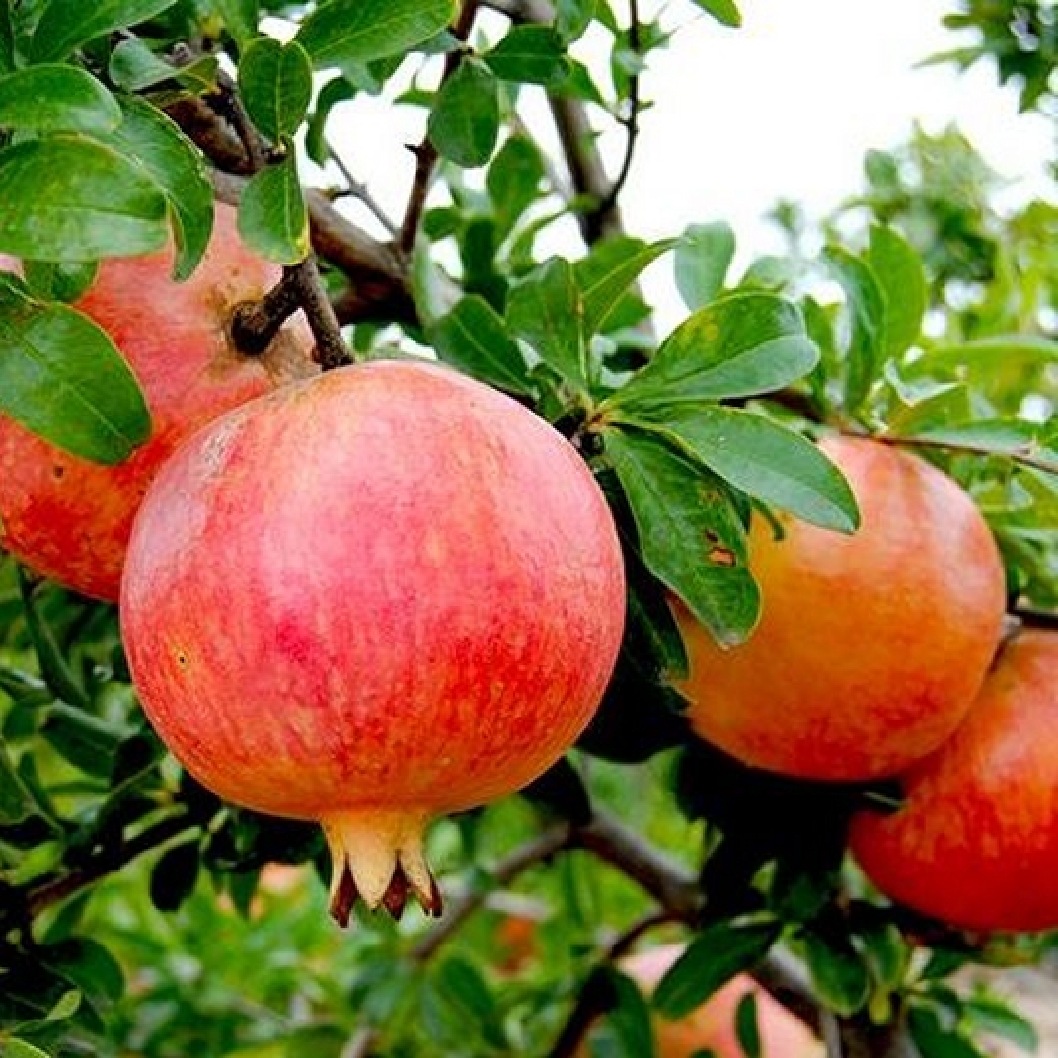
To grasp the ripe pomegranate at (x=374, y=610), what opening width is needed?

0.087 m

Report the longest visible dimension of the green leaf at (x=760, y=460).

0.050 m

